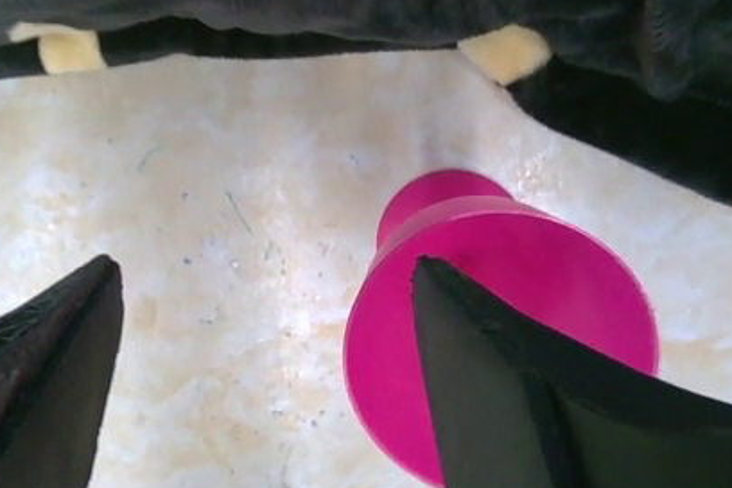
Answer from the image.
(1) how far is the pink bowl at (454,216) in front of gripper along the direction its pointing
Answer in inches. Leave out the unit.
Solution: 1.3
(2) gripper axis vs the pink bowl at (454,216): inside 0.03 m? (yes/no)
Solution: No.
